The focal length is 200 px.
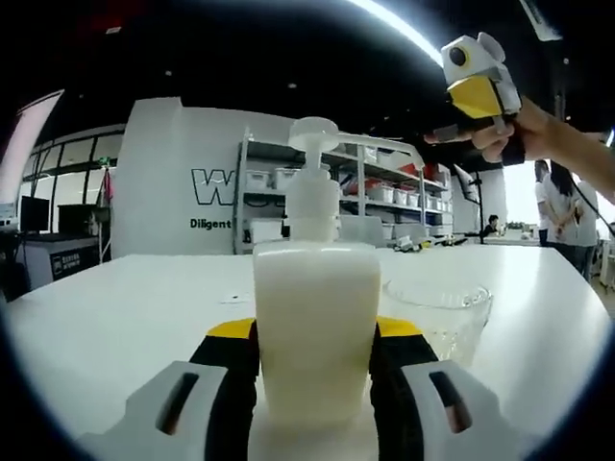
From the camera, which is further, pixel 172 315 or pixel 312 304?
pixel 172 315

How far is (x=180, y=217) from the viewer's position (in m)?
2.09

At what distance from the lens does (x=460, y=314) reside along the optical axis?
0.08 m

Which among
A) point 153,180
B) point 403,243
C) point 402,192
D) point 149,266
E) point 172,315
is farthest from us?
point 402,192

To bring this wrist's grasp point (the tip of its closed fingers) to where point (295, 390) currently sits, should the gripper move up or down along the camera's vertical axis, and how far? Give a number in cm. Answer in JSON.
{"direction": "down", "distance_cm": 3.5}

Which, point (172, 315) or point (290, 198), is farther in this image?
point (172, 315)

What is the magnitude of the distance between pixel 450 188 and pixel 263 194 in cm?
403.6

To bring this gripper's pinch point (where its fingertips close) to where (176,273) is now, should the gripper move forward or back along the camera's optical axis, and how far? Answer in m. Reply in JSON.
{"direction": "forward", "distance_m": 0.338}

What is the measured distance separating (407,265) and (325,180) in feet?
2.13

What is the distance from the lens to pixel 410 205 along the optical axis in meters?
3.05

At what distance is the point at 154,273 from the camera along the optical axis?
42.1 centimetres

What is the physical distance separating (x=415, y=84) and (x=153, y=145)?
3.52m

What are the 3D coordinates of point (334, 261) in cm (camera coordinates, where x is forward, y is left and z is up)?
(8.6, -1.0, -1.3)

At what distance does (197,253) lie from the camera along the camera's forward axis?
2227mm

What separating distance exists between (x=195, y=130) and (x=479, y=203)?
3461 mm

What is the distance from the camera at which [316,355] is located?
3.31 inches

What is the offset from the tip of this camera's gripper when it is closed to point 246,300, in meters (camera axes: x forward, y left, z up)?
(0.207, 0.114, -0.071)

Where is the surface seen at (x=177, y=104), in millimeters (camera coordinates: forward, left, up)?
(1886, 1862, 1763)

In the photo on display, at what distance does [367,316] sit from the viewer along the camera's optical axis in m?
0.09

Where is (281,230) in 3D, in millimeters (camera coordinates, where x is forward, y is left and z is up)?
(2199, 341, 10)

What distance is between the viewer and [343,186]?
297.3cm

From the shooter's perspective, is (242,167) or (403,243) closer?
(403,243)

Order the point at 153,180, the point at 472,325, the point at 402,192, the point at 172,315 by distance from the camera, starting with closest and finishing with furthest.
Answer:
1. the point at 472,325
2. the point at 172,315
3. the point at 153,180
4. the point at 402,192

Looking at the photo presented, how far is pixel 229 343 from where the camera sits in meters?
0.08

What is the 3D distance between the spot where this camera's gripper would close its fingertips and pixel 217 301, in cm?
25.9

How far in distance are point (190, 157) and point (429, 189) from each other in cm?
422.8

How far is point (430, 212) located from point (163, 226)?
4.46 meters
